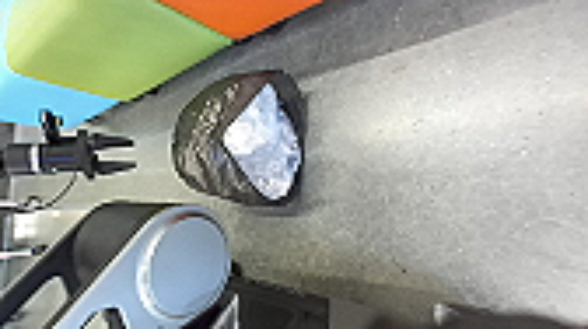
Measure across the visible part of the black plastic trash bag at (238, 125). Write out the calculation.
True size ~ 27.7 cm
Opposite edges: (238, 75), (238, 201)
Apparent size = 201 - 75 = 126 px
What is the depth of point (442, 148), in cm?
58.4
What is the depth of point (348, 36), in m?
0.723
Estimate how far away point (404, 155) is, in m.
0.625
